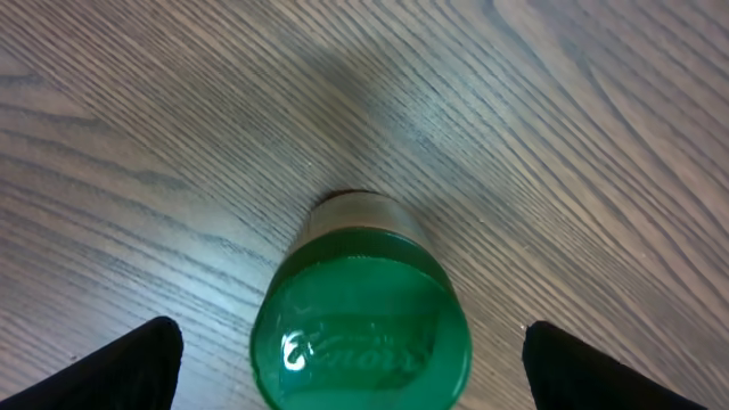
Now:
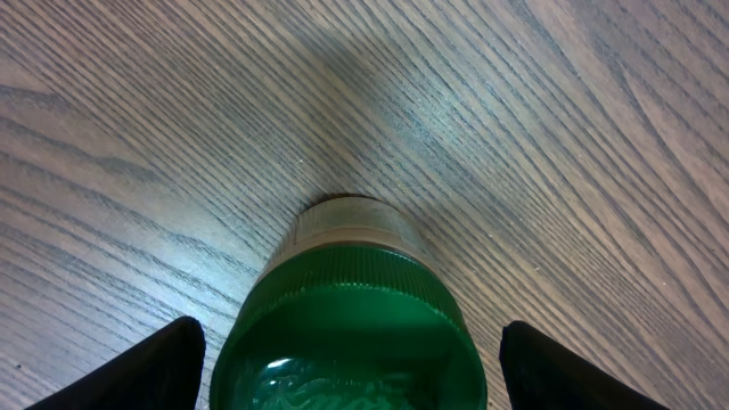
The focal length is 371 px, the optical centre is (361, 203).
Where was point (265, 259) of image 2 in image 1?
[283, 251]
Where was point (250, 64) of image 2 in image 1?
[260, 82]
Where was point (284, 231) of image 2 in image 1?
[298, 226]
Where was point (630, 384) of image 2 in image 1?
[621, 349]
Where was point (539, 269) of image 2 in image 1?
[528, 248]
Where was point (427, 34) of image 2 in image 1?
[413, 46]
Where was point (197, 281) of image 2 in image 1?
[224, 275]
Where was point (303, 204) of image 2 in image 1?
[314, 201]
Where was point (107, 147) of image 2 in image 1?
[142, 161]
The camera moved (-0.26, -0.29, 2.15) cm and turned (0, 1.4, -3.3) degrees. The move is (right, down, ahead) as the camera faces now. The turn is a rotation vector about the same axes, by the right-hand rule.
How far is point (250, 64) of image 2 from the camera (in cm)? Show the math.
Match in image 1: (260, 82)
Lens distortion: small
Without the rotation = (260, 82) rotated by (0, -1.4, 3.3) degrees = (257, 75)
Shift in y = 75 - 64 = 11 px
Pixels from centre = 75 - 203 = -128 px
Depth = (focal length * move down - pixels from centre * move ahead) / shift = (371 * (-0.29) - (-128) * 2.15) / 11 = (-107.59 - (-275.2)) / 11 = 167.61 / 11 = 15.2 cm
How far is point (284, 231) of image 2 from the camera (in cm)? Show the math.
Match in image 1: (298, 226)
Lens distortion: small
Without the rotation = (298, 226) rotated by (0, -1.4, 3.3) degrees = (287, 222)
Shift in y = 222 - 231 = -9 px, too small to triangulate
Estimated depth: about 16.5 cm
